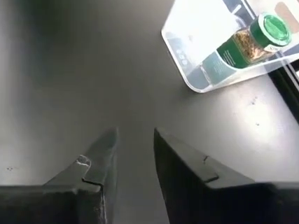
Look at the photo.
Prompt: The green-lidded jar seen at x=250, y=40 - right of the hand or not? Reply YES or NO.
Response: YES.

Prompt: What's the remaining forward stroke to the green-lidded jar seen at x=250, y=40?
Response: The forward offset of the green-lidded jar seen at x=250, y=40 from the gripper's fingertips along the approach axis is 17.5 centimetres.

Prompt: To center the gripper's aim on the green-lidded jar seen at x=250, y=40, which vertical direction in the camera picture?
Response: From the wrist cam's viewpoint, getting the tool on the green-lidded jar seen at x=250, y=40 means going up.

